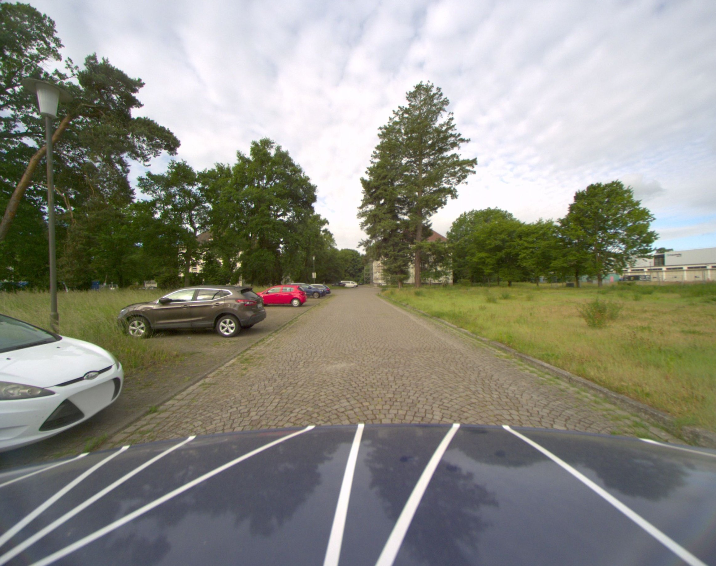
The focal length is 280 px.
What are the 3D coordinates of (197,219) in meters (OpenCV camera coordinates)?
(-22.54, -8.89, 39.76)

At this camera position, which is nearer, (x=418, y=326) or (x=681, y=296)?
(x=418, y=326)

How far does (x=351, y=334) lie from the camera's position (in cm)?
893

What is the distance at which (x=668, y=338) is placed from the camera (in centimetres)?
713

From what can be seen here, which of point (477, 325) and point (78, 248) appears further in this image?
point (78, 248)

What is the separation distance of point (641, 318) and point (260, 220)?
45160 millimetres

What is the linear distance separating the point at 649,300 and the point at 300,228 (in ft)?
142

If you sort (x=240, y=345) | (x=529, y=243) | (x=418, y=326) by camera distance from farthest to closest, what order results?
(x=529, y=243) → (x=418, y=326) → (x=240, y=345)

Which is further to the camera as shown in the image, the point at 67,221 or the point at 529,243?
the point at 529,243

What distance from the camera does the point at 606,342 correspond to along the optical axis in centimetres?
709

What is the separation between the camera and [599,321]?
322 inches

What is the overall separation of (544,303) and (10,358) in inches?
847

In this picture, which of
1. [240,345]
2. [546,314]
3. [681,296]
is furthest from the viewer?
[681,296]

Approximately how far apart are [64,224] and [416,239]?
39.0 metres

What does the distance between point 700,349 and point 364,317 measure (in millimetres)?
10197

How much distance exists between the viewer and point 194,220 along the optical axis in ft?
128

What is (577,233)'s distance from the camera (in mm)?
28054

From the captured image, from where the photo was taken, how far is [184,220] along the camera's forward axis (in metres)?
32.5

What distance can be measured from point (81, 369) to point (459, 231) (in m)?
66.4

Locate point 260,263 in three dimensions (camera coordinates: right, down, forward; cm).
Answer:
(-1578, -316, 4544)

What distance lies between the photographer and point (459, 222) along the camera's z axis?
66184mm

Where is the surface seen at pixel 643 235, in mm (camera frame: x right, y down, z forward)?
(25985, -4315, 25459)

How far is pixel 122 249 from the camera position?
49.5m
